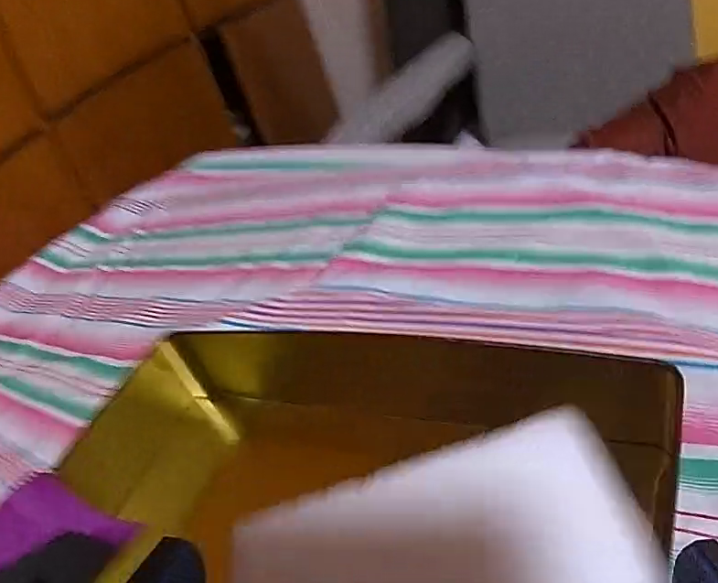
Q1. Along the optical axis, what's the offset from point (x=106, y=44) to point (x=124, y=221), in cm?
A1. -17.1 cm.

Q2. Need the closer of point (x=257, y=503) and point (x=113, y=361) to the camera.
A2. Point (x=257, y=503).

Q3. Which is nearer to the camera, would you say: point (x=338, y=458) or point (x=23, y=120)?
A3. Point (x=338, y=458).

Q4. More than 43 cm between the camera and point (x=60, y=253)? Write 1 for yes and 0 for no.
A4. 1

